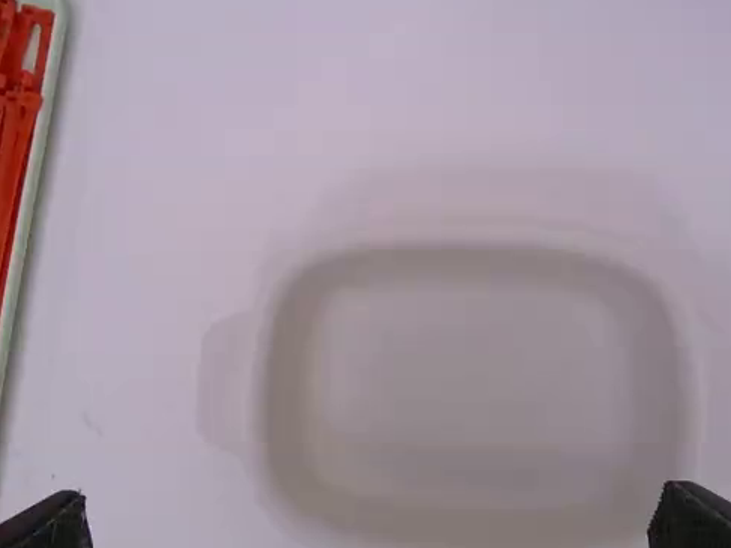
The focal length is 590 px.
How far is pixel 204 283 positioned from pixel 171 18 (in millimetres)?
156

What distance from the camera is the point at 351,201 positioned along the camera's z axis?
1.027ft

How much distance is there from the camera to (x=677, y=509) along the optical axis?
8.6cm

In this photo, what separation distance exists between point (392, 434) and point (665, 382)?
13.3cm

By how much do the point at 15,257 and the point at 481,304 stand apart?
24.9 cm

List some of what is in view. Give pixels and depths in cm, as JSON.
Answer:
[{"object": "dish", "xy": [362, 508], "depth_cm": 28.4}]

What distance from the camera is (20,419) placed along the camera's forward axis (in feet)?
1.015

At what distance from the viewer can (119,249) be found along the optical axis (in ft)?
1.053

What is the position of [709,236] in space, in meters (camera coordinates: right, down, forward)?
(0.172, -0.019, 0.292)

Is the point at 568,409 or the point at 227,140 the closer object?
the point at 568,409

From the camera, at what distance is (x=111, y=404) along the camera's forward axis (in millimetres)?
306

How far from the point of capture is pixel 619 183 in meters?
0.301

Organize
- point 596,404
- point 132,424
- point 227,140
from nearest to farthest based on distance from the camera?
point 596,404 → point 132,424 → point 227,140

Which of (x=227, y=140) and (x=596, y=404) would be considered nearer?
(x=596, y=404)

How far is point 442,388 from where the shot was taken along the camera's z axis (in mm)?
290

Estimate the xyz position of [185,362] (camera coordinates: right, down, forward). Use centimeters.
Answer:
(-9.4, 4.6, 30.6)

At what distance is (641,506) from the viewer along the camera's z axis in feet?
0.881

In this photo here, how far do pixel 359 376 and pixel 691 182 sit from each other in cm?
19.5
